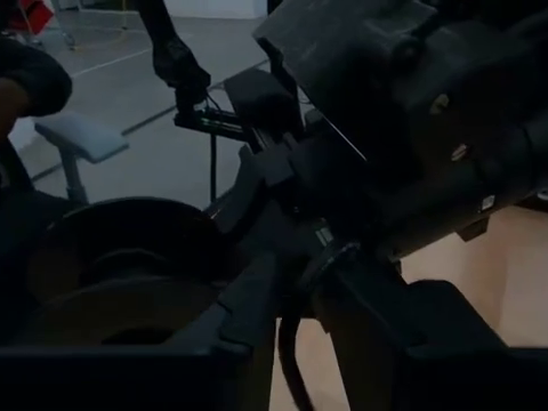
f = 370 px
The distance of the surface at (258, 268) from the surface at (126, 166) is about 2363 millimeters.
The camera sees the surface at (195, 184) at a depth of 2049 millimeters.
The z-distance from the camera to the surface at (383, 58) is 88 millimeters.
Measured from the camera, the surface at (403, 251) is 132 millimeters away.
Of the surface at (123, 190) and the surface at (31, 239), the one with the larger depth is the surface at (123, 190).
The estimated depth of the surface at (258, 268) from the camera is 93 millimeters.
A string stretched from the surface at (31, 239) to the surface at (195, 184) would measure 1351 millimeters.
